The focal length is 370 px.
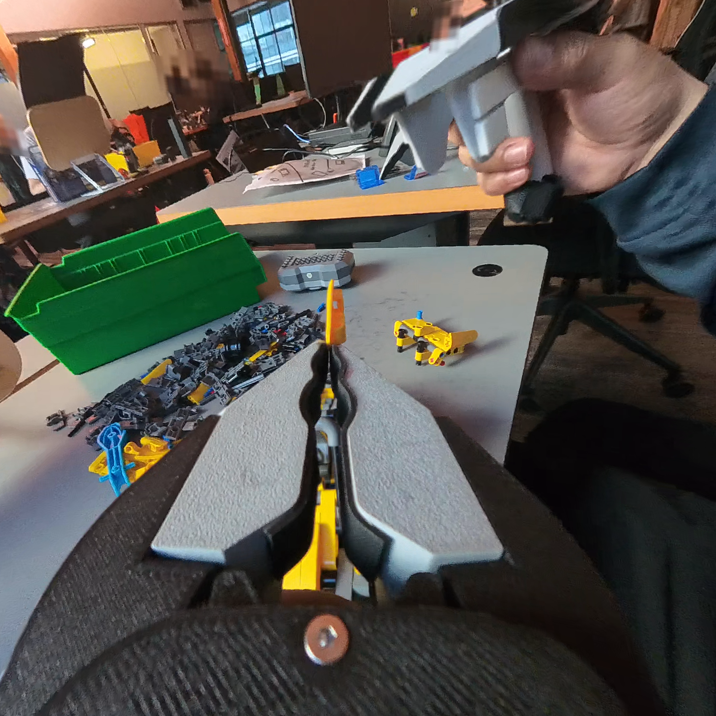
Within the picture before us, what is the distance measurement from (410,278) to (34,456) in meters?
0.474

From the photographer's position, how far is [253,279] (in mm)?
506

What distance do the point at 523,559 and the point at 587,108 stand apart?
0.268 m

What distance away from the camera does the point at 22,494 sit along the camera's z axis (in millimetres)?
302

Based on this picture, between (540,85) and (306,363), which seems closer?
(306,363)

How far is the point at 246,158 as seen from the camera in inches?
36.73

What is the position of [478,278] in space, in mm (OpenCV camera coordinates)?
(143, -95, 474)

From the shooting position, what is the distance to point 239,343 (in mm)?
398

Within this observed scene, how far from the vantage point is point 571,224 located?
95.3cm

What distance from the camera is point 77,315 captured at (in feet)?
1.367

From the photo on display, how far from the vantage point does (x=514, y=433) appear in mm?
1107

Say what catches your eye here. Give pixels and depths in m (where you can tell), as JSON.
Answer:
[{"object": "grey table", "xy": [438, 399], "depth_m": 0.318}, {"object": "green bin", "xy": [138, 295], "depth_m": 0.441}, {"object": "yellow brick assembly", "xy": [323, 528]}, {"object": "grey studded block", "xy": [316, 268], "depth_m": 0.497}, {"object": "small yellow build", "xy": [433, 338], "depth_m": 0.353}]

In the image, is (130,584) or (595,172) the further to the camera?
(595,172)

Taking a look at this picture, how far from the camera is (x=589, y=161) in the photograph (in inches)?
10.28

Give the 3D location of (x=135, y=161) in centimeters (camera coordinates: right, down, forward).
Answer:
(-119.3, -103.7, 194.0)

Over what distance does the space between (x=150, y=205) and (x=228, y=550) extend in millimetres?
2330

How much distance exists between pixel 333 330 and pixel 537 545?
0.330ft
